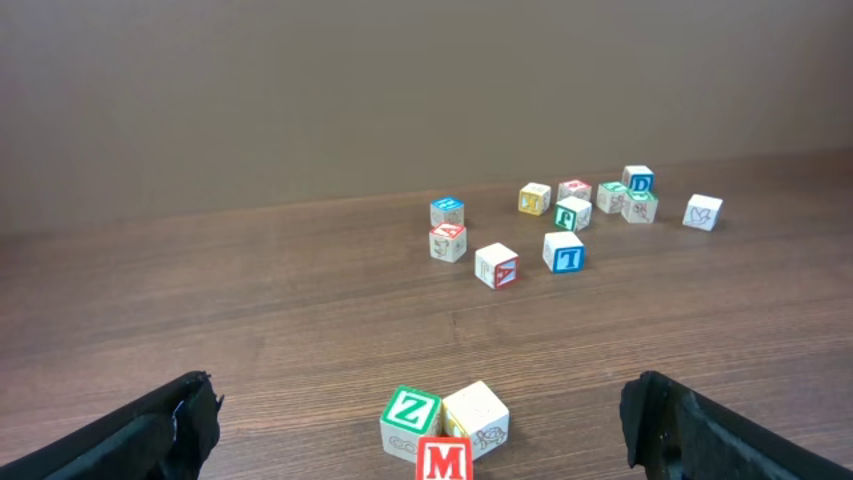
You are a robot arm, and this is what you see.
| the block at (475, 411) vertical displacement from fingertip boresight, wrist camera | down: 133 mm |
| the block at (475, 411) lateral side vs the fingertips | right |
| forward gap from fingertips along the tool axis to the block at (475, 411) | 117 mm |
